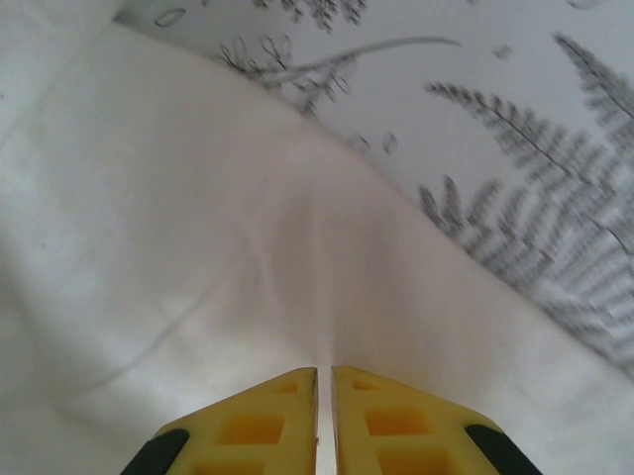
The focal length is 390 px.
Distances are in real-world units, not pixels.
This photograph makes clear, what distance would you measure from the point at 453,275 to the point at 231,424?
0.060 m

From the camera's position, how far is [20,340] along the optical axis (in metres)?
0.124

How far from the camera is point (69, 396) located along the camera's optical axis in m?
0.124

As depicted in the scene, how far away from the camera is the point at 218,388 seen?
0.112 metres

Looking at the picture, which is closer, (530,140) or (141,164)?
(530,140)

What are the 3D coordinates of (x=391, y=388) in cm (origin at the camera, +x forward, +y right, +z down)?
(7.7, 1.4, 3.0)

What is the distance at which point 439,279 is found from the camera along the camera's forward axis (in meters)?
0.095

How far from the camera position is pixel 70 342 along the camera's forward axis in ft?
0.396

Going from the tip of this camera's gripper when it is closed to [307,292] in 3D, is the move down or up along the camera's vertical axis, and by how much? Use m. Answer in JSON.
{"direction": "up", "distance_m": 0.021}

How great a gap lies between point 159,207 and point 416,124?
0.072 meters

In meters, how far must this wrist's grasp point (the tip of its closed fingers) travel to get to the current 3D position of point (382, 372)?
0.017

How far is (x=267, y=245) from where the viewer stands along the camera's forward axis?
0.336ft

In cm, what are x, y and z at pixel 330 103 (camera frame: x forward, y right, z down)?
(9.5, 0.3, -3.3)

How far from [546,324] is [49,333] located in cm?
14.4

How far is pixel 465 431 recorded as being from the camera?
0.061 m

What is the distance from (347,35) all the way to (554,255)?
0.071 meters

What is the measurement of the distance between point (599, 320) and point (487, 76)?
6.2 cm

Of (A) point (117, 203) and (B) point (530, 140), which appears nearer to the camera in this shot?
(B) point (530, 140)

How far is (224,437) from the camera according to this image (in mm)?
65

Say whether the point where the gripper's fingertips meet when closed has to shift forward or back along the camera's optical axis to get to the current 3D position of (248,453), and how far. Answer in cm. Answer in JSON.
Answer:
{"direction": "back", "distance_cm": 3.5}

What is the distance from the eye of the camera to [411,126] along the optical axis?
0.300 feet

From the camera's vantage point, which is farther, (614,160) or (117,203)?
(117,203)

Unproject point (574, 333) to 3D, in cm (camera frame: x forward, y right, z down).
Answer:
(9.0, 6.0, 2.3)

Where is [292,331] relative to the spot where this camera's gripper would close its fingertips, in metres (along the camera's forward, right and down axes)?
(0.011, -0.009, -0.010)

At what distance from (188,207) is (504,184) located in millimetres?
81
